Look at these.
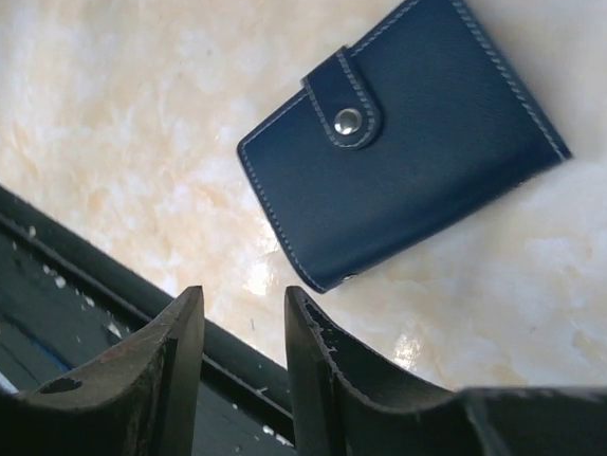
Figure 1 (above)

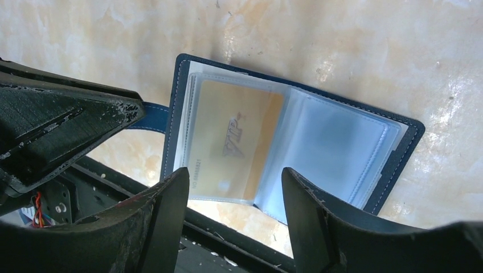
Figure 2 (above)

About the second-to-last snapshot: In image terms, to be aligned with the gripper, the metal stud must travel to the left.
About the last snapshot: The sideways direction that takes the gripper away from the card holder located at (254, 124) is left.
